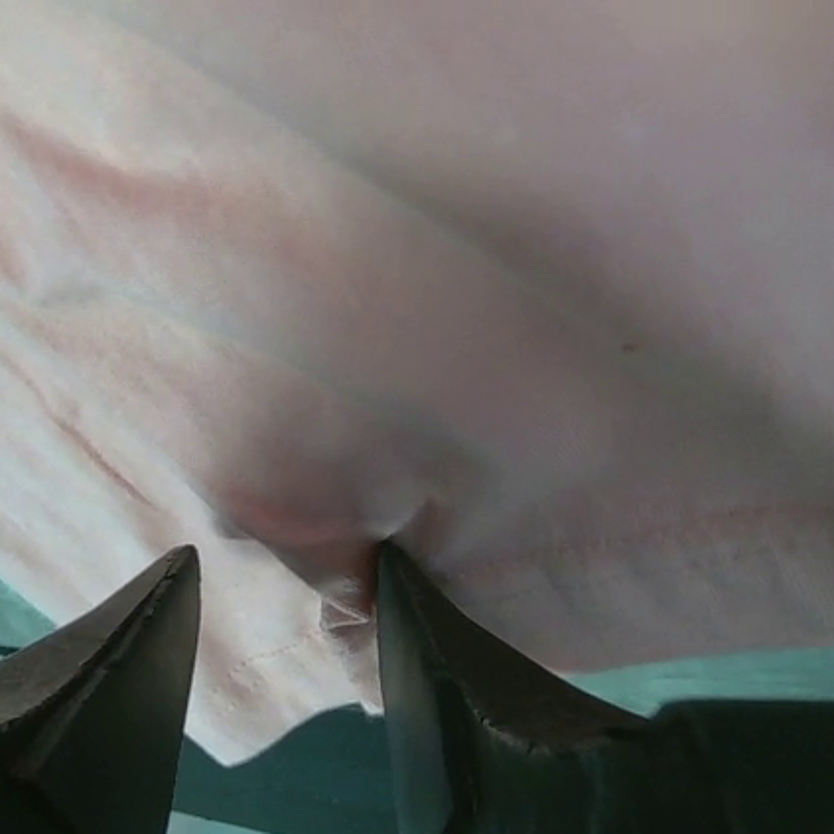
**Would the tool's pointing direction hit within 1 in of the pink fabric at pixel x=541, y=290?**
no

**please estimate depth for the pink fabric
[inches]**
3.9 in

